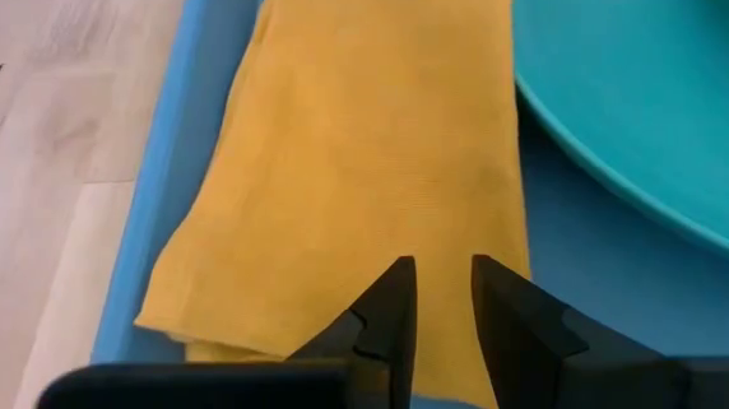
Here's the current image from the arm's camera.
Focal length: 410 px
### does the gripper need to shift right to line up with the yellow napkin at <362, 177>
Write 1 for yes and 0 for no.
0

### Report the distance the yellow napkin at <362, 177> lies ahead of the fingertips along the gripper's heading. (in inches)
That'd be 1.4 in.

